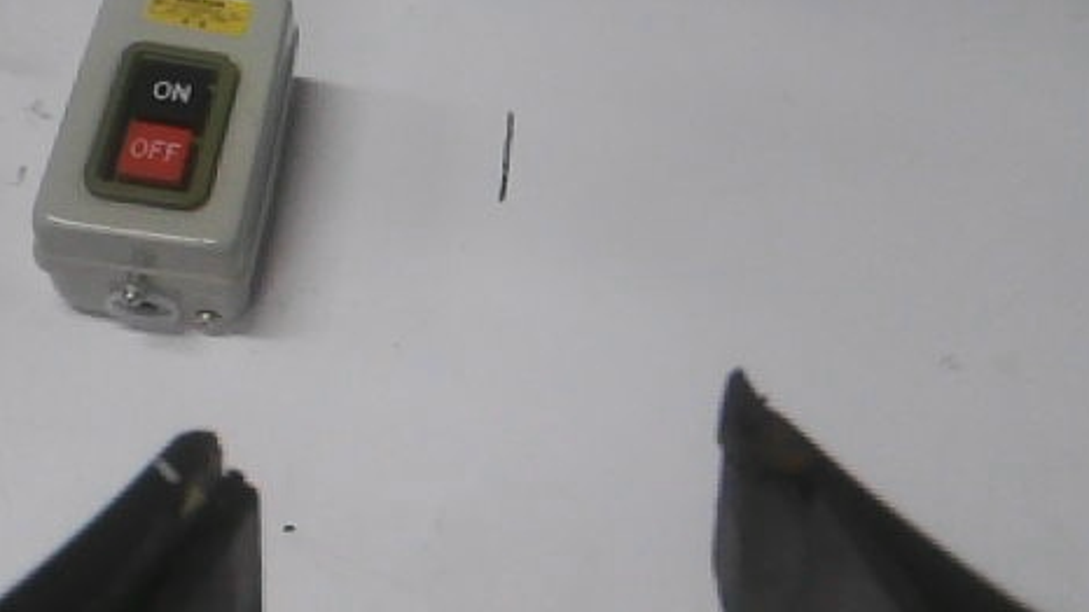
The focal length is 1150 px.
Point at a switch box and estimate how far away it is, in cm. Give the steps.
Location: (155, 190)
Endpoints: (61, 128), (274, 171)
Size in the image = sqrt((274 - 61)^2 + (171 - 128)^2) = 217 px
Real size ≈ 5.9 cm
Distance = focal length * real size / size in the image = 1150 * 5.9 / 217 = 31.3 cm
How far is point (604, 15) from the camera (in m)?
0.434
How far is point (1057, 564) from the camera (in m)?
0.340
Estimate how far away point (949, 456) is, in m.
0.354
